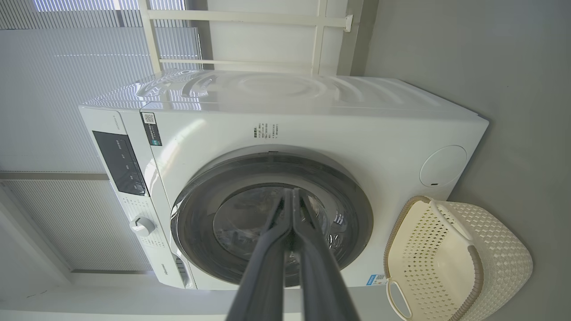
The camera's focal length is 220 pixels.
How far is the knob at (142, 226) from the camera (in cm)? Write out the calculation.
Actual span ≈ 5.0 cm
Edge pixels: (134, 218), (149, 233)
Span in pixels = √((149 - 134)² + (233 - 218)²) = 21 px
Distance = focal length · actual span / span in pixels = 220 · 5.0 / 21 = 52.4 cm
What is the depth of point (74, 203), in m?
1.359
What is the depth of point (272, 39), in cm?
103.9
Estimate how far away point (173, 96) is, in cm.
43.9
